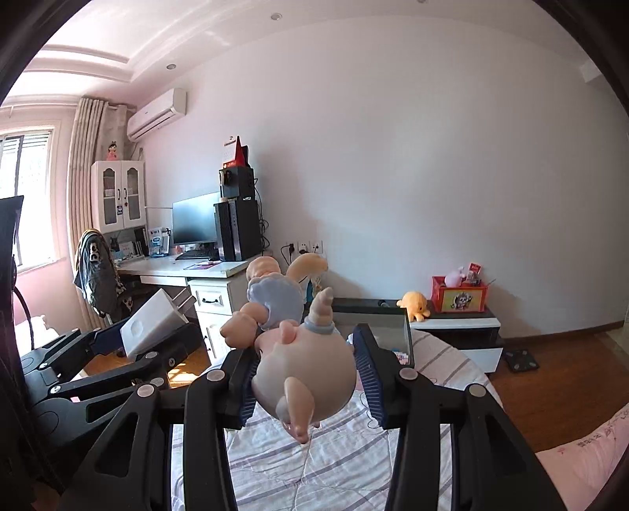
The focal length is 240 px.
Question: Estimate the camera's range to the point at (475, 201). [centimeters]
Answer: 123.5 cm

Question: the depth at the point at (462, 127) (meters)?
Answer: 1.137 m

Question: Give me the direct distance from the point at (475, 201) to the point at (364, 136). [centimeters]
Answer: 83.0 cm

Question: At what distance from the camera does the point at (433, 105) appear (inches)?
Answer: 45.7 in

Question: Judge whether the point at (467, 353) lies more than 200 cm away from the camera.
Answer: Nope

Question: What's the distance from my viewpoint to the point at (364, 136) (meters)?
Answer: 1.354 m

